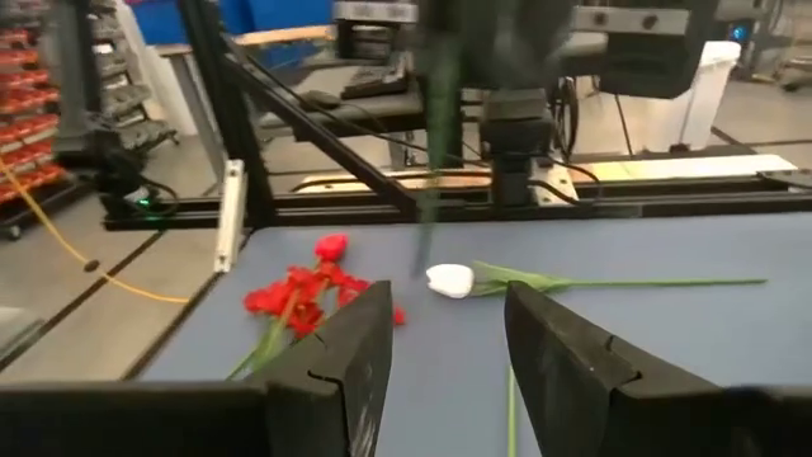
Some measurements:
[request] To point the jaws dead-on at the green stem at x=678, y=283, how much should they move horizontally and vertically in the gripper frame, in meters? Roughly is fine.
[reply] 0.25 m to the right and 0.14 m down
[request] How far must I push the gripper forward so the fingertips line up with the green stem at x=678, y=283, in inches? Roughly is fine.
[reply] 10 in
